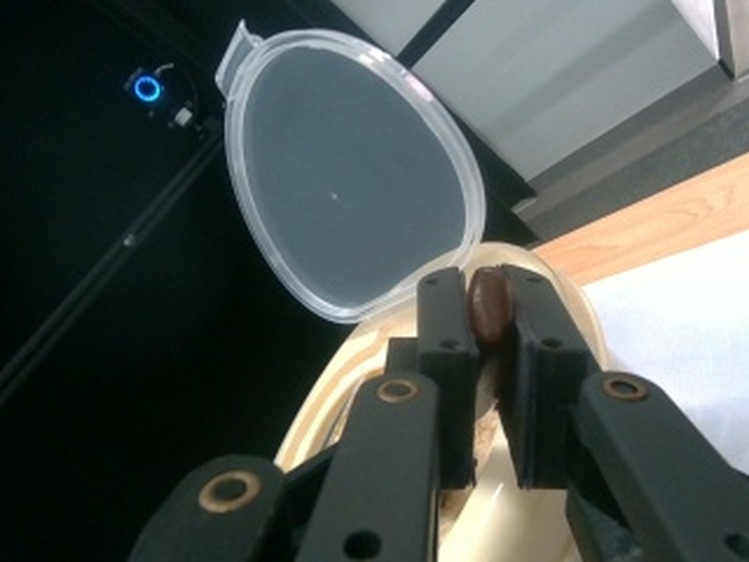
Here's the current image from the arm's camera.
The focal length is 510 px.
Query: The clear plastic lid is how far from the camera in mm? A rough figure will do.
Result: 231 millimeters
